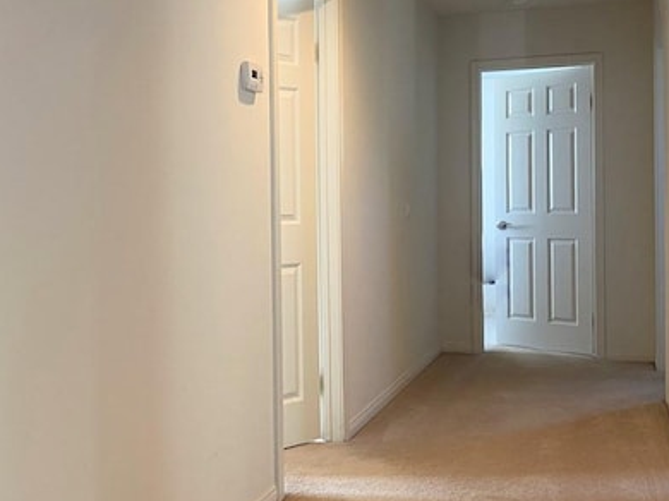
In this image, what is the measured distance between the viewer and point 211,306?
8.30ft

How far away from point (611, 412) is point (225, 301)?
2443 mm

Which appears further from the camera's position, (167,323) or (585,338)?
(585,338)

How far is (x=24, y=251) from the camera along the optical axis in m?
1.69

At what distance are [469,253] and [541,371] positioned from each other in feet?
3.30

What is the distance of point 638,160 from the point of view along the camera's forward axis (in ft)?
18.6

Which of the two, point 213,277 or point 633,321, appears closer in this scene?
point 213,277

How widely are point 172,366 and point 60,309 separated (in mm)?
530

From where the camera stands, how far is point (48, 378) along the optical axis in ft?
5.82

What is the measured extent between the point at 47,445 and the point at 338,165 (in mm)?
2200

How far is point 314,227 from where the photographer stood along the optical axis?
375cm

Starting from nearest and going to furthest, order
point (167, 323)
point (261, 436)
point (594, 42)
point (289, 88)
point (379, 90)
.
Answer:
point (167, 323), point (261, 436), point (289, 88), point (379, 90), point (594, 42)

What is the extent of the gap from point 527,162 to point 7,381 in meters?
5.06

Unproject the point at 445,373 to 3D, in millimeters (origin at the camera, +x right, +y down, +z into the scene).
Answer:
(667, 739, 5308)

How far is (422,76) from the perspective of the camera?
5.48m

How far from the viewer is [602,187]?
18.9 ft

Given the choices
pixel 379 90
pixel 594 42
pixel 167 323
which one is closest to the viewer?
pixel 167 323

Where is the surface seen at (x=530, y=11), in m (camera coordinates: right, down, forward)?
(1.32, -1.61, 5.80)

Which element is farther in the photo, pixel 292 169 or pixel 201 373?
pixel 292 169

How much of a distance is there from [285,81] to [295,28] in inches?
9.2

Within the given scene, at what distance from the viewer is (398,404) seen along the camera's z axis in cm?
452

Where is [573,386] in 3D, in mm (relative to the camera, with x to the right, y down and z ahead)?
(1328, 756, 4912)

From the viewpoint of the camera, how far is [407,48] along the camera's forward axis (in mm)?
5040
